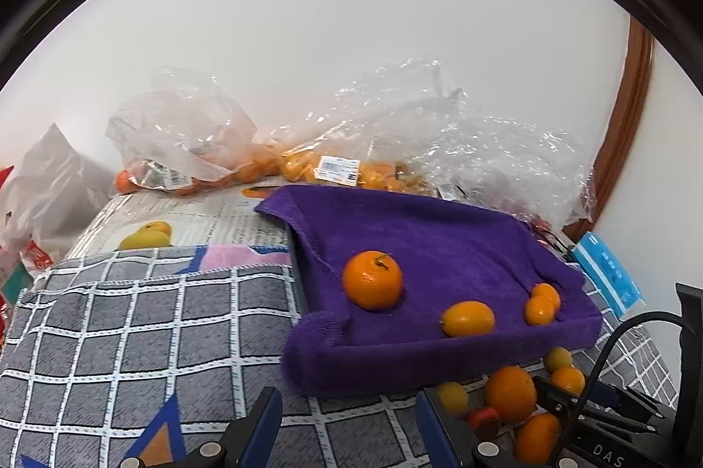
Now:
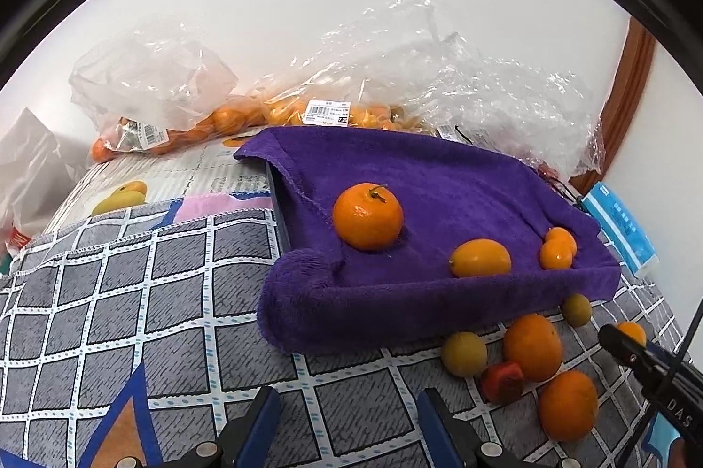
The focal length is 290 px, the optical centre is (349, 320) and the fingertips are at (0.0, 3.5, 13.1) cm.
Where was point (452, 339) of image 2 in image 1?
[439, 387]
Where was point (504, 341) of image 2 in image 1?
[486, 389]
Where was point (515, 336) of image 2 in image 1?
[495, 385]
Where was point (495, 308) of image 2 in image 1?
[479, 361]
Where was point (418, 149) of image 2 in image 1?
[420, 209]
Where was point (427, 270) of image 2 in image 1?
[422, 327]
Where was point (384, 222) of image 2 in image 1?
[387, 287]
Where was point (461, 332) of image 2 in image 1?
[447, 382]
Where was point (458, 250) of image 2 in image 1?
[449, 311]
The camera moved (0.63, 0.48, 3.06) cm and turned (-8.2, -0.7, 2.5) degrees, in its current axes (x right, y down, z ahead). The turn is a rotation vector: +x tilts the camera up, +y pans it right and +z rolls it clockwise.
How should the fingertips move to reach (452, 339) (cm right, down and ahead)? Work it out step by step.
In image 1: (439, 387)
Lens distortion: small
With the camera's turn undone = (439, 387) rotated by (8.2, 0.7, -2.5) degrees = (443, 341)
Shift in x = 443 - 452 = -9 px, too small to triangulate
Depth by eye ≈ 13.8 cm
Right of the camera ≈ 5.1 cm
Down from the camera ≈ 0.9 cm
Offset = (right, down, depth) - fingertips = (5.1, 0.9, 13.8) - (0.0, 3.5, 13.1) = (5.1, -2.6, 0.7) cm
Is that point where the fingertips would close? no
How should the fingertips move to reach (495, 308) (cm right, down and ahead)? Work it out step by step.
In image 1: (479, 361)
Lens distortion: too large to triangulate
Depth by eye ≈ 14.7 cm
Right of the camera ≈ 8.2 cm
Down from the camera ≈ -0.6 cm
Offset = (right, down, depth) - fingertips = (8.2, -0.6, 14.7) - (0.0, 3.5, 13.1) = (8.2, -4.1, 1.6) cm
Is that point where the fingertips would close? no
